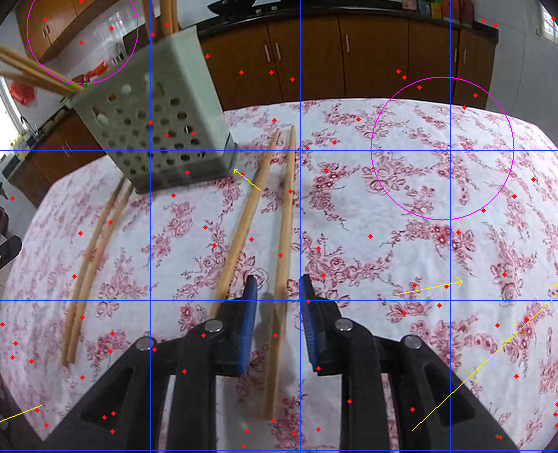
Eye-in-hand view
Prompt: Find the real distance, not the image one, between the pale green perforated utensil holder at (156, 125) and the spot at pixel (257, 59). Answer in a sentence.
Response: Between the pale green perforated utensil holder at (156, 125) and the spot at pixel (257, 59), the distance is 116.5 cm.

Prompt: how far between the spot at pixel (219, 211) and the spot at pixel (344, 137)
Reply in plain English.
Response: Straight-line distance, the spot at pixel (219, 211) to the spot at pixel (344, 137): 14.7 cm.

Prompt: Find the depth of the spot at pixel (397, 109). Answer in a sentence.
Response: Looking through the camera, the spot at pixel (397, 109) is about 24.7 cm away.

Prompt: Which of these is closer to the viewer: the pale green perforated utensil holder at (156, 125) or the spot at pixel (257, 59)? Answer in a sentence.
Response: Of the pale green perforated utensil holder at (156, 125) and the spot at pixel (257, 59), the one in front from the camera's view is the pale green perforated utensil holder at (156, 125).

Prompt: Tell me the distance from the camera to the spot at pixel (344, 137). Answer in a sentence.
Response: From the look of it, the spot at pixel (344, 137) is 22.0 cm from the camera.

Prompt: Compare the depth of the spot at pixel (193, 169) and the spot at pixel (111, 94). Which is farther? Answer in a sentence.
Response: Given the spot at pixel (193, 169) and the spot at pixel (111, 94), the farther one from the lens is the spot at pixel (193, 169).

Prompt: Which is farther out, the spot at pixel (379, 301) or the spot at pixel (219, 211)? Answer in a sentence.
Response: Comparing the spot at pixel (219, 211) and the spot at pixel (379, 301), the more distant object is the spot at pixel (219, 211).

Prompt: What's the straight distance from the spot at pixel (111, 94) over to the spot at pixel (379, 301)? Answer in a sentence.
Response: The spot at pixel (111, 94) and the spot at pixel (379, 301) sit about 24.8 cm from each other.

